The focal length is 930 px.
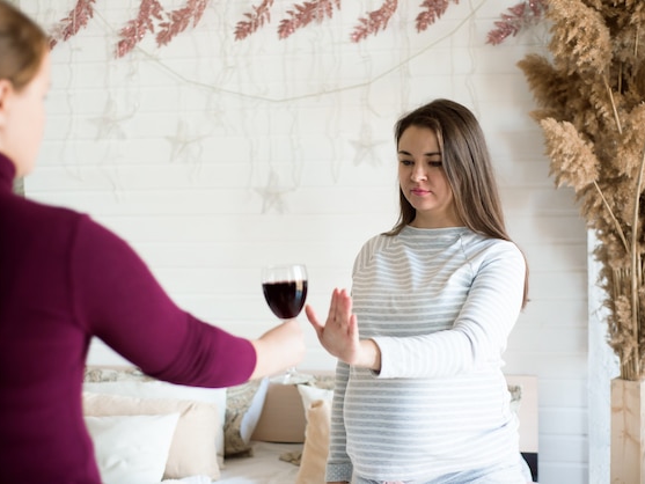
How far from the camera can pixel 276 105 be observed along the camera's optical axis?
12.7ft

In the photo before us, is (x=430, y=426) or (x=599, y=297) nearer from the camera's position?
(x=430, y=426)

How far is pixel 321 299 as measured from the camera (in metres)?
3.84

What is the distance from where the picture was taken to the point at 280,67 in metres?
3.86

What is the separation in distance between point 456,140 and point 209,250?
6.21 ft

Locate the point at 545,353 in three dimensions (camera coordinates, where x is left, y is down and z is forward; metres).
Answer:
(-0.88, 0.44, 3.66)

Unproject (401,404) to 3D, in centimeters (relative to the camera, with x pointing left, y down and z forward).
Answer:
(-18, 36, 208)

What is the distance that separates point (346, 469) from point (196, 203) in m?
1.94

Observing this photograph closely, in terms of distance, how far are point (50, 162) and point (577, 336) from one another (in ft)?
7.74

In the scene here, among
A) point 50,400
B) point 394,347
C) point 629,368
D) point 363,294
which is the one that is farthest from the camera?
point 629,368

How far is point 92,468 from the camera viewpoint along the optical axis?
1144mm

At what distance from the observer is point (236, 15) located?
389 cm

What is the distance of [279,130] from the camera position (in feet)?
12.7

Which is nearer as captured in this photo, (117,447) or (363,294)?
(363,294)

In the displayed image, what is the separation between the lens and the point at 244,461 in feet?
11.9

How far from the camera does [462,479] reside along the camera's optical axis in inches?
80.5

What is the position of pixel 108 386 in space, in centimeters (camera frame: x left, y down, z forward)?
(85, 57, 368)

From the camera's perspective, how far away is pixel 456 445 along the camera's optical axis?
2054 millimetres

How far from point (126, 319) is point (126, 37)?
3099 millimetres

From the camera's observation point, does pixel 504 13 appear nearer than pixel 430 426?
No

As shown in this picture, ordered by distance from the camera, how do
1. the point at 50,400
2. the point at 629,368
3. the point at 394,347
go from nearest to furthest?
the point at 50,400 < the point at 394,347 < the point at 629,368

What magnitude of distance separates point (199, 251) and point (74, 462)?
288 cm

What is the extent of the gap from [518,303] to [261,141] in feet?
6.48
